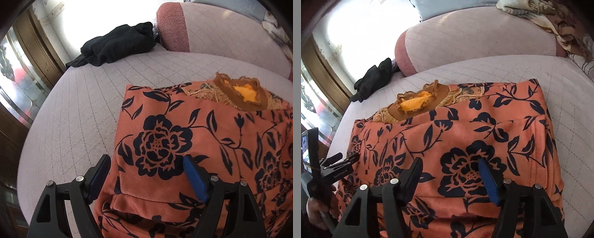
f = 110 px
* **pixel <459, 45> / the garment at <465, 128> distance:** 13.4 in
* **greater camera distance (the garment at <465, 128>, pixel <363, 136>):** pixel <363, 136>
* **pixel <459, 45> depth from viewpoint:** 12.3 in
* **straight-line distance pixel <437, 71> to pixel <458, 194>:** 13.4 in
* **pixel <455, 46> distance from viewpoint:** 12.5 in
